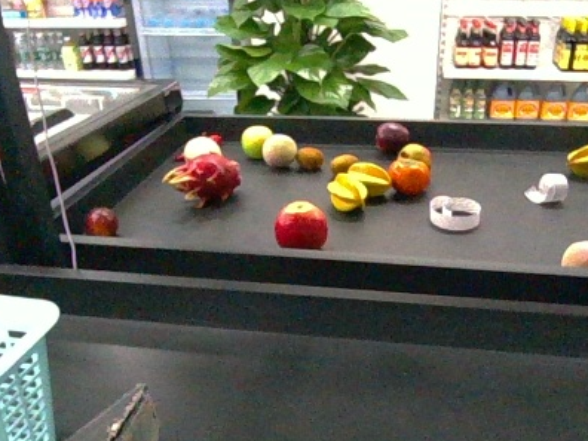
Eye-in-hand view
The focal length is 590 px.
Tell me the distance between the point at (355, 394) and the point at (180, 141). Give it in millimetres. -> Around 1019 millimetres, point to point.
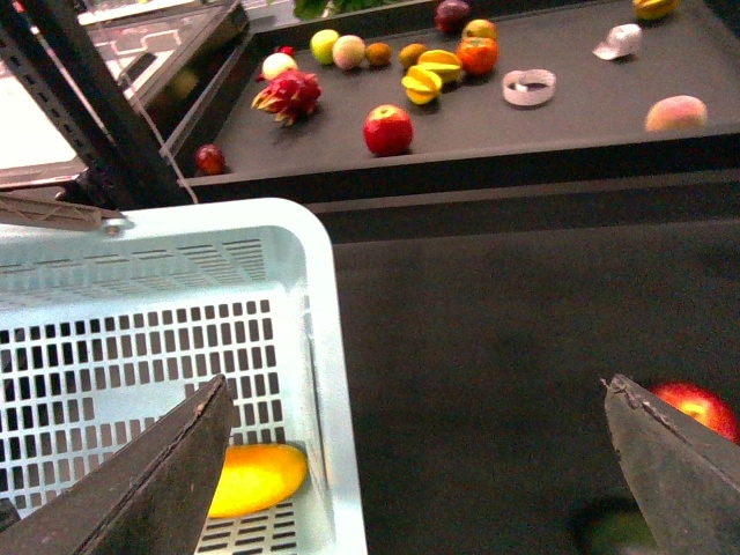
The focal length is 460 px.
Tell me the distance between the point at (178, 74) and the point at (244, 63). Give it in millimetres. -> Around 255 millimetres, point to point.
